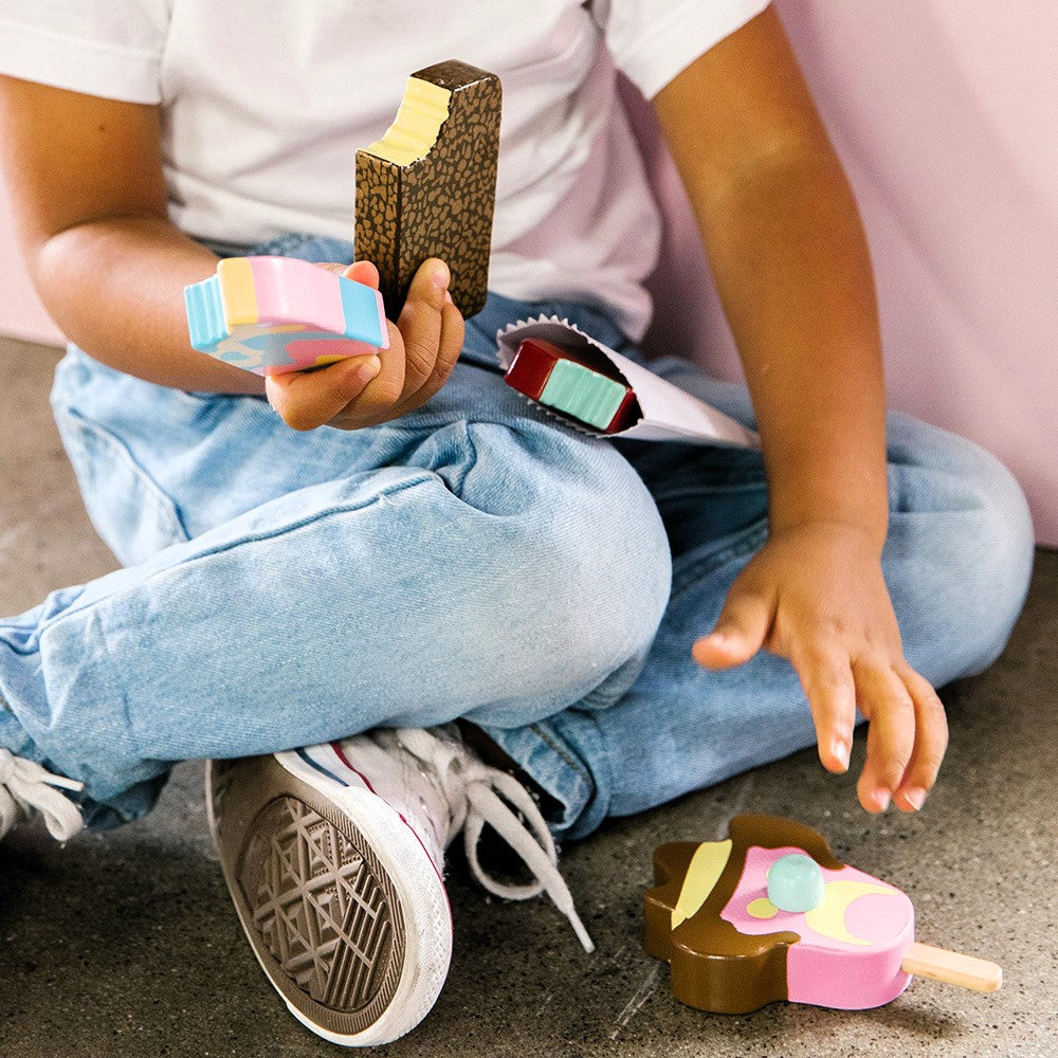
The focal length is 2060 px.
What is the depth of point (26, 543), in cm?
106.6
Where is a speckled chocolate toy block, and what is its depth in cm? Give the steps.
Position in the image: (434, 184)
Edge pixels: (396, 317), (453, 59)
Apparent span = √((453 − 396)² + (317 − 59)²) = 264 px
True span ≈ 9.6 cm
Depth = focal length × true span / apparent span = 2060 × 9.6 / 264 = 74.9 cm
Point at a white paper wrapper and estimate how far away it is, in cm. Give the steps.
Position in the image: (644, 384)
Edge pixels: (507, 327), (756, 448)
Apparent span = √((756 − 507)² + (448 − 327)²) = 277 px
True span ≈ 11.5 cm
Depth = focal length × true span / apparent span = 2060 × 11.5 / 277 = 85.5 cm
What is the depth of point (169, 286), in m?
0.817
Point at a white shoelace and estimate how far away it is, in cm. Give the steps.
Position in the image: (493, 808)
Edge pixels: (417, 728), (593, 950)
Apparent span = √((593 − 417)² + (950 − 728)²) = 283 px
True span ≈ 11.5 cm
Depth = focal length × true span / apparent span = 2060 × 11.5 / 283 = 83.7 cm
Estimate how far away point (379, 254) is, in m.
0.752
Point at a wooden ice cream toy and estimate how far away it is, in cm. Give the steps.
Position in the image: (788, 924)
Edge pixels: (649, 892), (1001, 974)
Apparent span = √((1001 − 649)² + (974 − 892)²) = 361 px
True span ≈ 13.6 cm
Depth = focal length × true span / apparent span = 2060 × 13.6 / 361 = 77.6 cm
